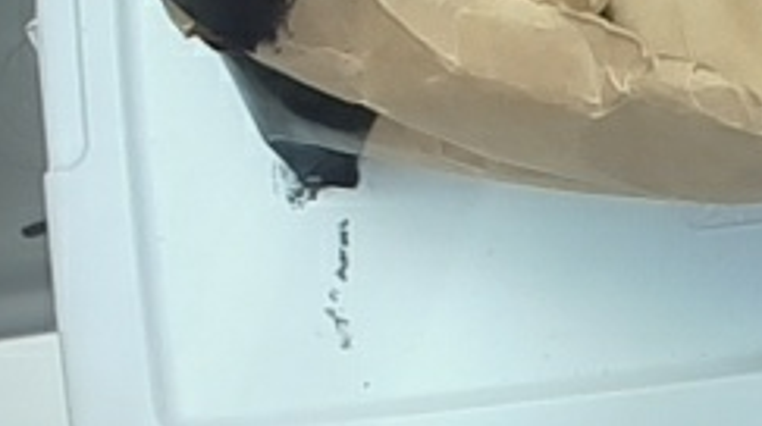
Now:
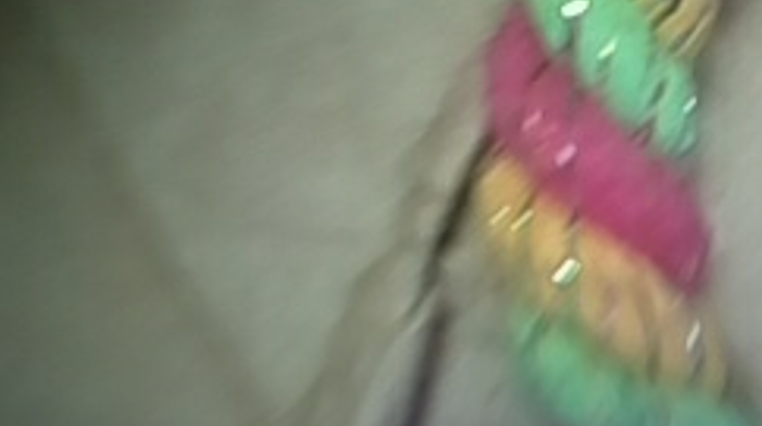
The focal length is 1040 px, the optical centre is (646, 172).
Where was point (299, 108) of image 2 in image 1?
out of view
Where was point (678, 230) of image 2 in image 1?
out of view
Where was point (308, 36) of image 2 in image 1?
out of view
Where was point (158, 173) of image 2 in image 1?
out of view
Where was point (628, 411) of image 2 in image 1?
out of view
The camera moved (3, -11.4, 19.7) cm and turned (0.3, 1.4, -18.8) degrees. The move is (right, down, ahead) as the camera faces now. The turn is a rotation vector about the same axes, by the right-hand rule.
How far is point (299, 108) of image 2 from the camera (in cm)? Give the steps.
Match in image 1: out of view, so can't triangulate
Depth ≈ 9.5 cm
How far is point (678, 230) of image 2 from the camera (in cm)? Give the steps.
Match in image 1: out of view, so can't triangulate
Depth ≈ 8.1 cm
